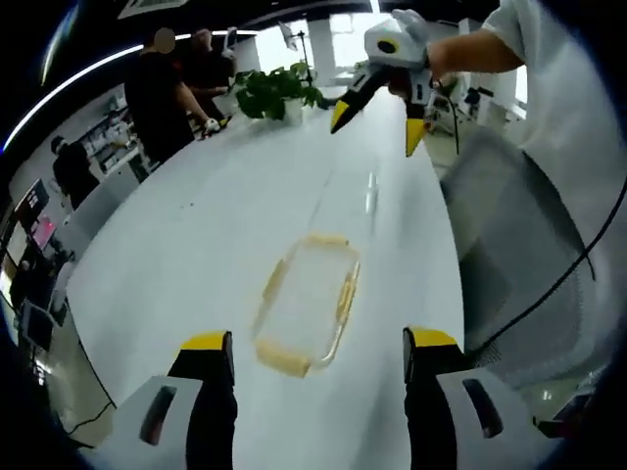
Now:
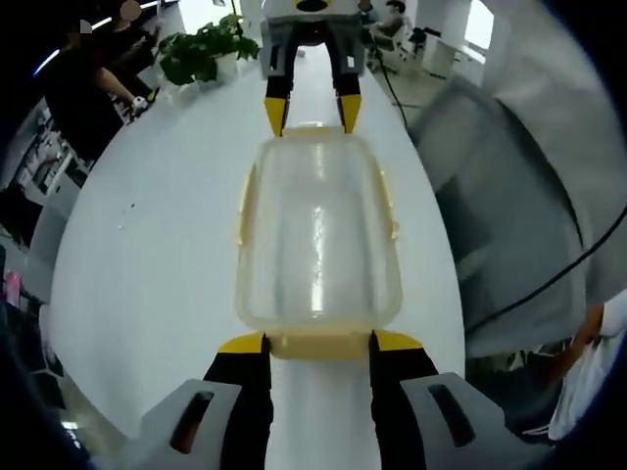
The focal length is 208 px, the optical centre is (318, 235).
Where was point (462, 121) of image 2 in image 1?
[487, 171]
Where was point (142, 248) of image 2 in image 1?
[191, 238]
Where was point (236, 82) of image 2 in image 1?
[300, 126]
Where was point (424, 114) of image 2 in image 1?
[455, 166]
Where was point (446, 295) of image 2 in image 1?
[450, 329]
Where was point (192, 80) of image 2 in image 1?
[262, 116]
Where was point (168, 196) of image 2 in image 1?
[225, 205]
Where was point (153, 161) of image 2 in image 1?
[217, 175]
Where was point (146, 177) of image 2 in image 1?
[208, 187]
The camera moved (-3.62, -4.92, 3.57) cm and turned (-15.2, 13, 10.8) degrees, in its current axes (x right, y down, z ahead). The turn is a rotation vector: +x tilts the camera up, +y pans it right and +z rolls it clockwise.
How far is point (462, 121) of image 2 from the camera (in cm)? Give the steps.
In image 1: (487, 171)
Lens distortion: too large to triangulate
Estimated depth: about 26.0 cm
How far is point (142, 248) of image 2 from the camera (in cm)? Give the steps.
In image 1: (191, 238)
Lens distortion: too large to triangulate
Estimated depth: about 27.2 cm
